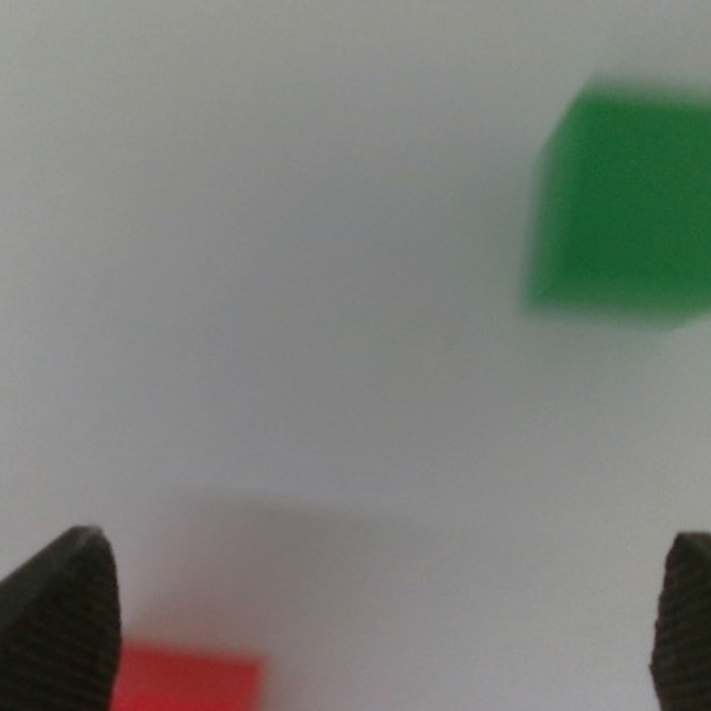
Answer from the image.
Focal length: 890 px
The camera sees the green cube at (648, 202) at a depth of 0.23 m.
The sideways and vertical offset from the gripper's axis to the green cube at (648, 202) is 0.07 m right and 0.03 m up.
